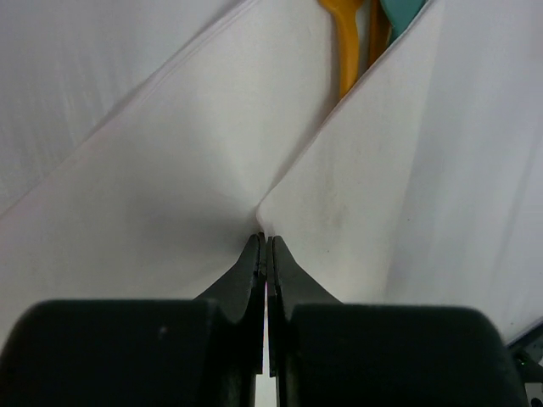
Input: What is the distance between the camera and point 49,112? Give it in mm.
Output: Roughly 97mm
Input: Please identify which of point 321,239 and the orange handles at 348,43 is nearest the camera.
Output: The orange handles at 348,43
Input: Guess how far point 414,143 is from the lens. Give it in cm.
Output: Roughly 18.6cm
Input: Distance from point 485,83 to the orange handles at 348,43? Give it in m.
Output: Roughly 0.113m
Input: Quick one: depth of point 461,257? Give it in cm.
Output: Roughly 25.9cm
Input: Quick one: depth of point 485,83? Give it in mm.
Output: Roughly 196mm
